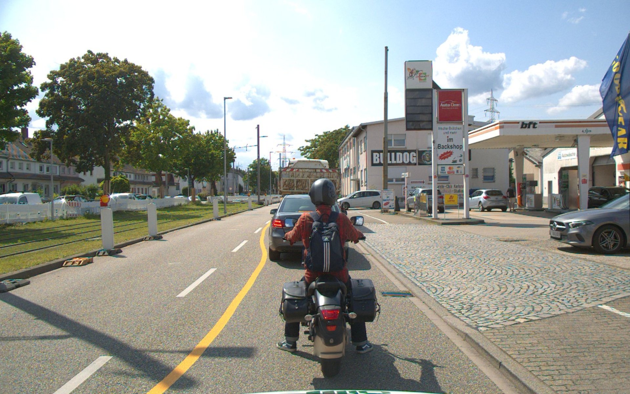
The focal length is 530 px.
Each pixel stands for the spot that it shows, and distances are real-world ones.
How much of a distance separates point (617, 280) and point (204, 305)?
21.1 ft

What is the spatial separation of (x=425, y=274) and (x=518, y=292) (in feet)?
7.08

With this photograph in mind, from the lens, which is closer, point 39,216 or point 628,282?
point 628,282

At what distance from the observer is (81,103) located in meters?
43.9

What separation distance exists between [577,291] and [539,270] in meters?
1.94

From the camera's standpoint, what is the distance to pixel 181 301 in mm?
7529

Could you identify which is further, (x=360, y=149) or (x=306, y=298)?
(x=360, y=149)

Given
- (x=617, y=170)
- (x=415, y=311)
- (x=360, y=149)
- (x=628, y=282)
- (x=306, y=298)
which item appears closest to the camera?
(x=306, y=298)

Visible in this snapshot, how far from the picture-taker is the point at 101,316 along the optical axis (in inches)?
266

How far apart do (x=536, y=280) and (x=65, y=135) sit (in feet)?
128

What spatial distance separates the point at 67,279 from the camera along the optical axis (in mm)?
10238

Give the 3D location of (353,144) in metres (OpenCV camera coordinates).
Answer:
(4.08, -5.66, 63.99)

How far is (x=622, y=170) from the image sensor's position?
1487 inches

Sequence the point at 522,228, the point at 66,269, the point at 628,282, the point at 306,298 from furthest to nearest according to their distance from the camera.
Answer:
the point at 522,228, the point at 66,269, the point at 628,282, the point at 306,298

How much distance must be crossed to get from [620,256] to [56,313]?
10962 mm

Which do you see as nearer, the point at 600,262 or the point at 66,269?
the point at 600,262

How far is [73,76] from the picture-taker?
3992 centimetres

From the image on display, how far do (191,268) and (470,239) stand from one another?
8748 mm

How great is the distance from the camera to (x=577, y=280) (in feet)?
28.2

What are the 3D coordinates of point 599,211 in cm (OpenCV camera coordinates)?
(658, 40, 1248)

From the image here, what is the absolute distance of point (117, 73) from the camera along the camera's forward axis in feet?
127

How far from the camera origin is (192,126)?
59561 mm

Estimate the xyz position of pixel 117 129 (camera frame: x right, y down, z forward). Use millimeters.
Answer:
(-15942, -4798, 41604)
